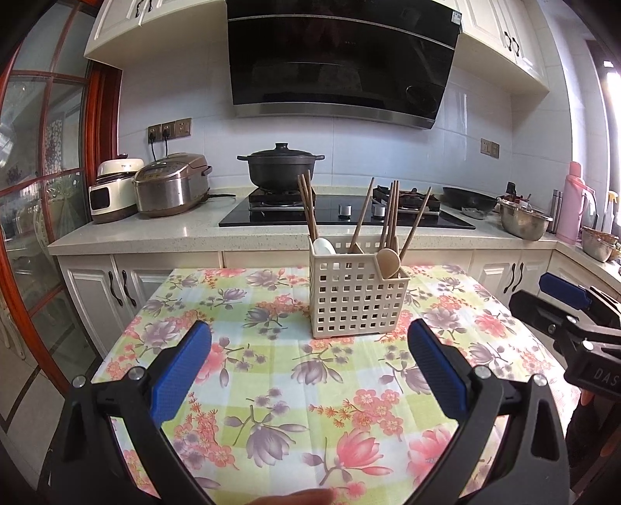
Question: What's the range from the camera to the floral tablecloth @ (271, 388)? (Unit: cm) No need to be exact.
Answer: Looks like 27 cm.

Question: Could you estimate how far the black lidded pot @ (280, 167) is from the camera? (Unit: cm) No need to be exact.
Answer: About 69 cm from the camera.

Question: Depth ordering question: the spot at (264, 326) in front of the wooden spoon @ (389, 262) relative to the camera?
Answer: No

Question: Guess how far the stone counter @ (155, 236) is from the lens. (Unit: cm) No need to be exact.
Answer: Looks like 54 cm.

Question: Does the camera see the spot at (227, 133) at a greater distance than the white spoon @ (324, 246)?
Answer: Yes

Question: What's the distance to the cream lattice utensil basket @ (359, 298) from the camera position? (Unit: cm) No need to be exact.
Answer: Looks like 34 cm.

